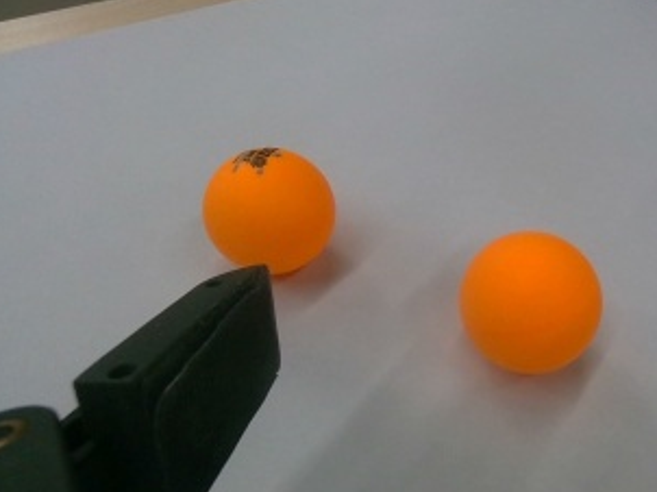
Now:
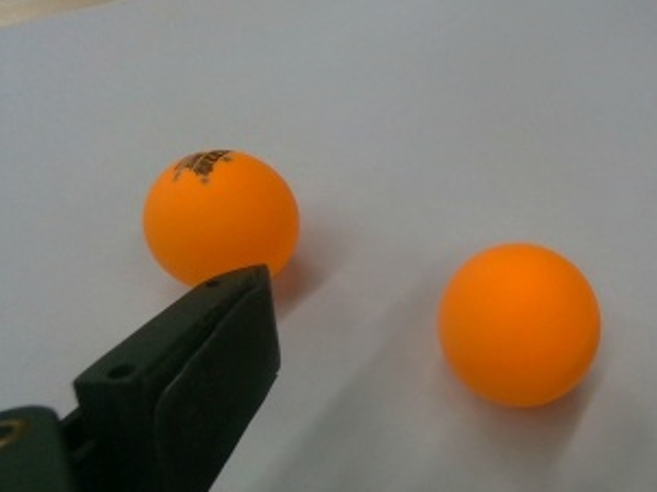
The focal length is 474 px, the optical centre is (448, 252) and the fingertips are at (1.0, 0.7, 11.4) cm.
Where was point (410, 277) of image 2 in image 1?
[432, 265]
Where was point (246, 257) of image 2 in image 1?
[286, 244]
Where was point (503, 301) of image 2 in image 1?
[517, 280]
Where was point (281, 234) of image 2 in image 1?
[319, 223]
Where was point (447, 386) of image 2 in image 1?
[464, 361]
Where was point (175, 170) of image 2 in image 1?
[234, 163]
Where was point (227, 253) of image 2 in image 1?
[272, 239]
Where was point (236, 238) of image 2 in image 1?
[283, 223]
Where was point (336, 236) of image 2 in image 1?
[368, 225]
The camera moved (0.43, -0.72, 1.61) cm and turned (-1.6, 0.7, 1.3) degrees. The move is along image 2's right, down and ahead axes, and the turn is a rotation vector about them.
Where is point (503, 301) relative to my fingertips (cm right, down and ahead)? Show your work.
Same point in image 1: (517, 280)
Lens distortion: small
With the camera's turn undone = (517, 280) rotated by (1.6, -0.7, -1.3) degrees = (511, 265)
Disparity in y = 265 - 301 = -36 px
Pixels from centre = 265 - 252 = 13 px
Depth = (focal length * move down - pixels from centre * move ahead) / disparity = (474 * (-0.72) - 13 * 1.61) / (-36) = (-341.28 - 20.93) / (-36) = -362.21 / (-36) = 10.1 cm
Right of the camera = (x - centre x) * depth / focal length = (503 - 448) * 10.1 / 474 = 1.2 cm
Down from the camera = (y - centre y) * depth / focal length = (301 - 252) * 10.1 / 474 = 1.0 cm
From the fingertips = (right, down, depth) - fingertips = (1.2, 1.0, 10.1) - (1.0, 0.7, 11.4) = (0.2, 0.3, -1.3) cm
Between the fingers? yes
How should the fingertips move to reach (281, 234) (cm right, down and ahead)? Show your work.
Same point in image 1: (319, 223)
Lens distortion: small
With the camera's turn undone = (319, 223) rotated by (1.6, -0.7, -1.3) degrees = (312, 213)
Disparity in x = 312 - 281 = 31 px
Pixels from centre = 312 - 448 = -136 px
Depth = (focal length * move right - pixels from centre * move ahead) / disparity = (474 * 0.43 - (-136) * 1.61) / 31 = (203.82 - (-218.96)) / 31 = 422.78 / 31 = 13.6 cm
Right of the camera = (x - centre x) * depth / focal length = (281 - 448) * 13.6 / 474 = -4.8 cm
Down from the camera = (y - centre y) * depth / focal length = (234 - 252) * 13.6 / 474 = -0.5 cm
From the fingertips = (right, down, depth) - fingertips = (-4.8, -0.5, 13.6) - (1.0, 0.7, 11.4) = (-5.8, -1.2, 2.2) cm
Between the fingers? no
